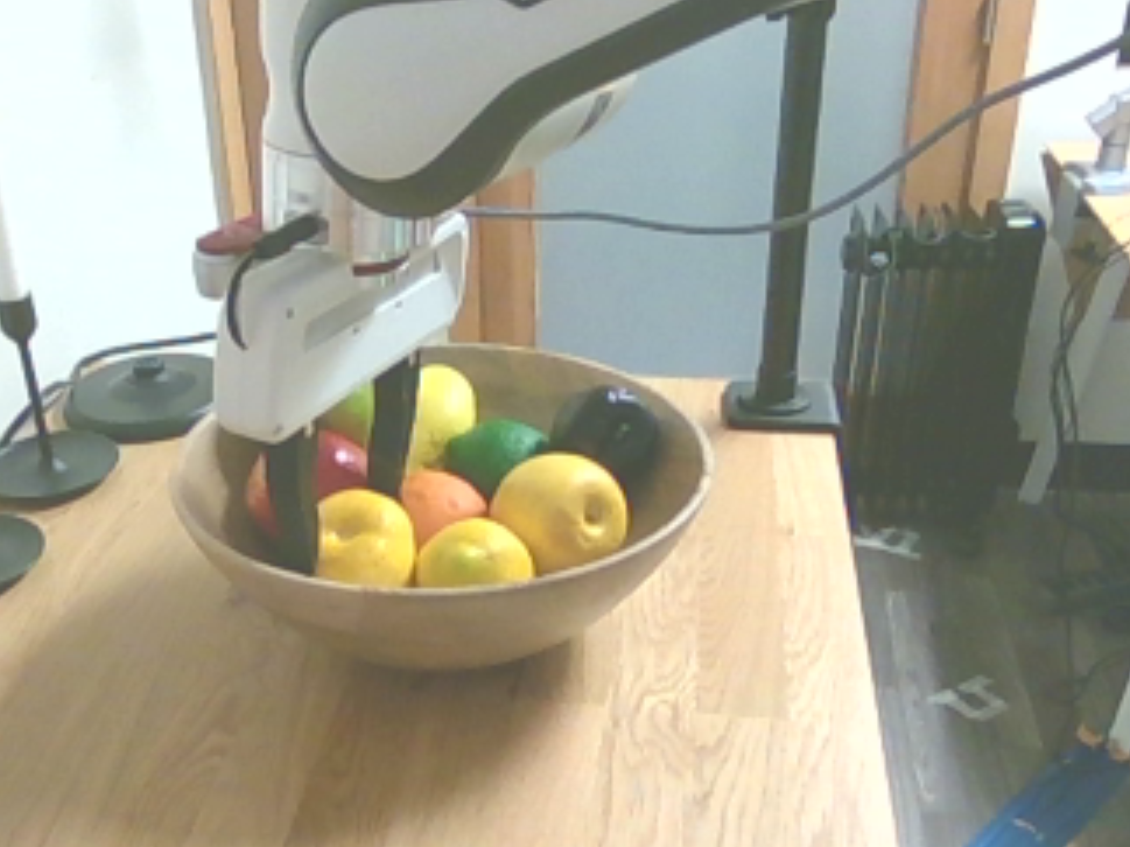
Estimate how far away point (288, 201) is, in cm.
65.9
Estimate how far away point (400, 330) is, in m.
0.737
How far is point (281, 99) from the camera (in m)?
0.645
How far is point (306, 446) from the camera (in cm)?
69.4
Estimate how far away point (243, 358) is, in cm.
64.0
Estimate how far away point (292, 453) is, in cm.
69.8
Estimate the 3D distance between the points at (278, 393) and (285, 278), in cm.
5.3
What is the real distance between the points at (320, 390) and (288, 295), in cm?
6.2
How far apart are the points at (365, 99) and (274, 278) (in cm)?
13.9
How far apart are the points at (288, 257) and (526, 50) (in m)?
0.190
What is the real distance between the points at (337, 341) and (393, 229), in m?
0.061
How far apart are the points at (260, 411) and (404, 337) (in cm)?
12.8
